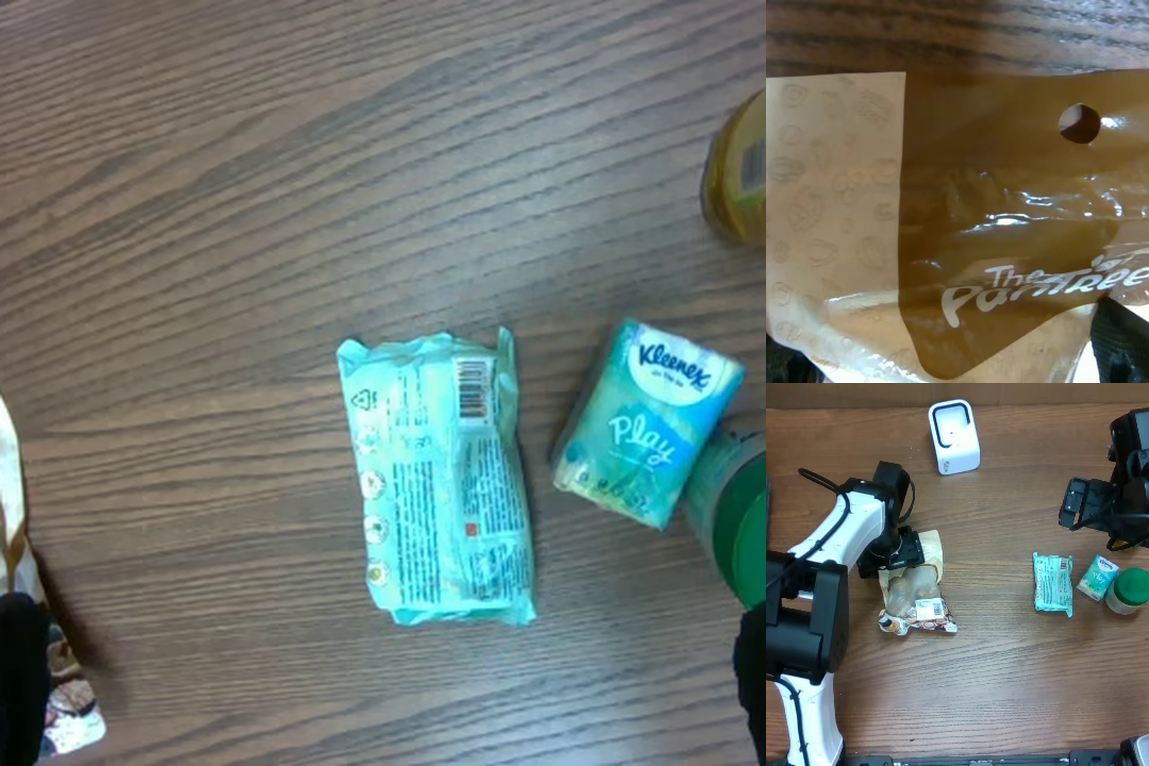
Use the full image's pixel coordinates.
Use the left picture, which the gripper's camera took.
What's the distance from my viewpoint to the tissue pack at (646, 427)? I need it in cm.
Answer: That's 27.1 centimetres.
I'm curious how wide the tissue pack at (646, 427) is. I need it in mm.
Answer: 52 millimetres
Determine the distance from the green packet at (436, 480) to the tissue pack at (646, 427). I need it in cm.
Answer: Best guess: 8.7 centimetres.
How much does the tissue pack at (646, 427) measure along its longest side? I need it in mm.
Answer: Somewhere around 73 millimetres.
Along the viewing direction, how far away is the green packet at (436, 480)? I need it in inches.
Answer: Somewhere near 11.5 inches.
